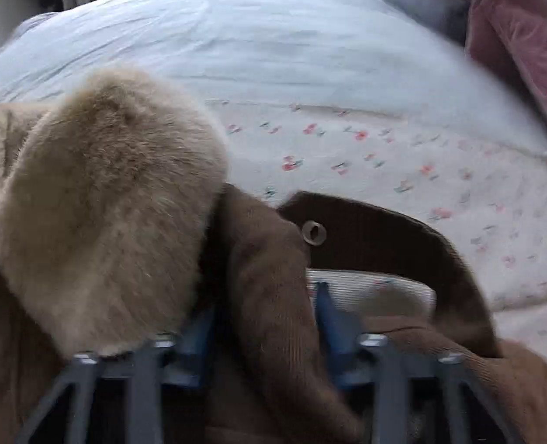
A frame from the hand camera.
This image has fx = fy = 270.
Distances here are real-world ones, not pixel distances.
The distance from the spot at pixel (310, 71) to the spot at pixel (383, 143) is 0.115 meters.
Comparing the spot at pixel (49, 252) and the spot at pixel (310, 71), the smaller distance from the camera belongs to the spot at pixel (49, 252).
Measured from the camera, the spot at pixel (325, 343) is 0.081 meters away.
The depth of the spot at pixel (383, 143) is 0.185 meters.
Of the spot at pixel (250, 394) and the spot at pixel (257, 49), the one farther from the camera is the spot at pixel (257, 49).
